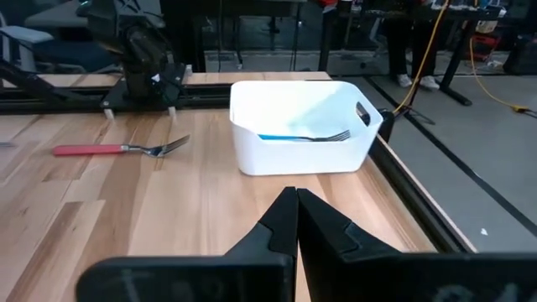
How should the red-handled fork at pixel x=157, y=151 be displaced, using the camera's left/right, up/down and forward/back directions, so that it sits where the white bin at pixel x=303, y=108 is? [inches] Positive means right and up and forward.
8.7, 2.8, 2.3
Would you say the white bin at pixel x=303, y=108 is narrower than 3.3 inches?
no
